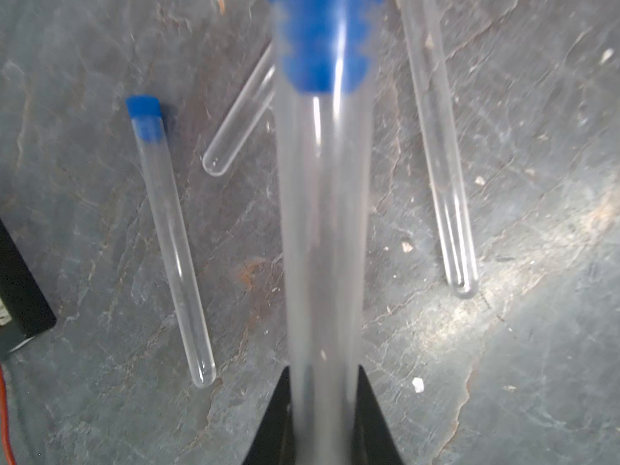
depth margin pixel (97, 318) over pixel (214, 175) - 3 centimetres
depth margin pixel (56, 359) over pixel (532, 363) - 7 centimetres
pixel (56, 359) ↔ pixel (15, 237) distance - 8 centimetres
pixel (83, 166) z-depth - 18 centimetres
estimated 3D distance, pixel (532, 363) to pixel (97, 318) - 26 centimetres
pixel (15, 237) camera range - 20 centimetres
sensor-to-pixel (225, 433) distance - 19 centimetres
